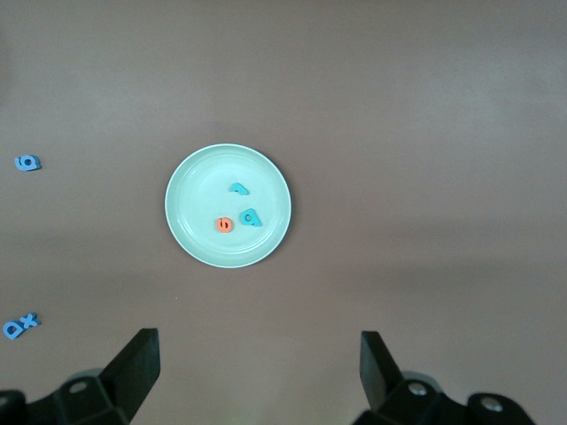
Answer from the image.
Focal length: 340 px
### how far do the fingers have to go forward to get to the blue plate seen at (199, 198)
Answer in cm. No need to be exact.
Approximately 40 cm.

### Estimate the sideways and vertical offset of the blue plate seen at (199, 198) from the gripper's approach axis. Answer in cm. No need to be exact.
13 cm left / 4 cm up.

